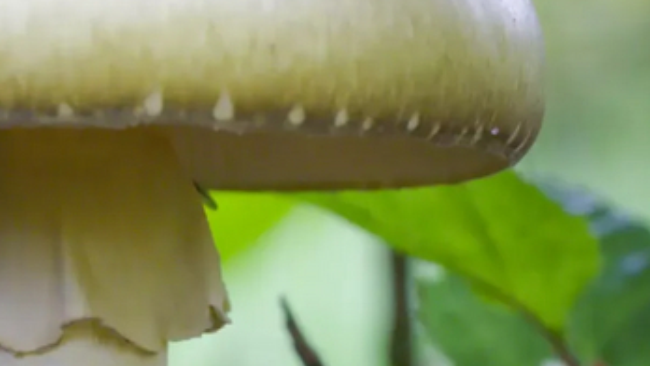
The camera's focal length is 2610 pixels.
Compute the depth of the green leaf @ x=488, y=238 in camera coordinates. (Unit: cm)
Around 30.2 centimeters.
